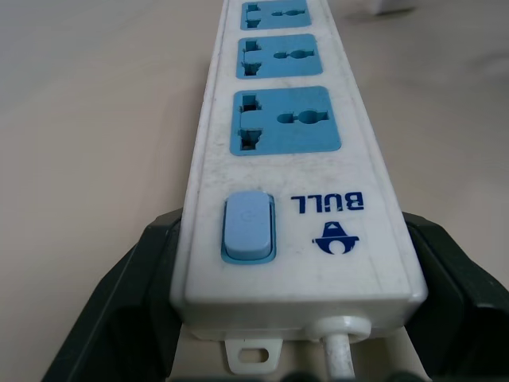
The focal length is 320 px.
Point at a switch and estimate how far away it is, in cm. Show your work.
Location: (248, 212)
Edges: (224, 226), (271, 226)
Size in the image = 271 - 224 = 47 px
Real size ≈ 1.1 cm
Depth = focal length × real size / size in the image = 320 × 1.1 / 47 = 7.5 cm
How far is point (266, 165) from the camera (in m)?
0.088
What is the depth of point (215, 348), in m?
0.083
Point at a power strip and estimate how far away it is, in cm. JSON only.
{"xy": [296, 251], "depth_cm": 7.1}
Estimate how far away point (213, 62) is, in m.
0.126
